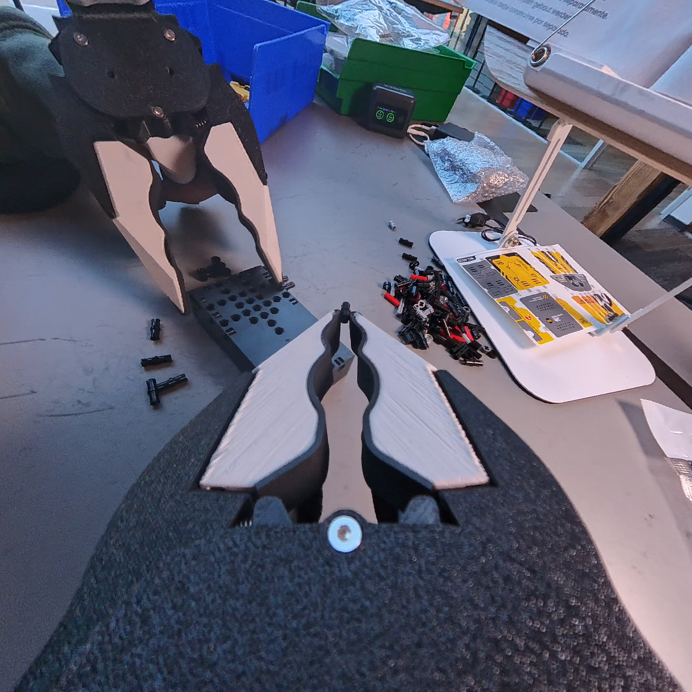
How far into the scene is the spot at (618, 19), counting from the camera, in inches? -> 7 inches
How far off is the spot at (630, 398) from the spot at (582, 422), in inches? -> 3 inches
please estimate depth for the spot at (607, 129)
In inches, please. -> 8 inches
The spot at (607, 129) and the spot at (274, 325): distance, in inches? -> 10 inches
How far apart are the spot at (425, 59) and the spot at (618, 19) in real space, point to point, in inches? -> 17 inches
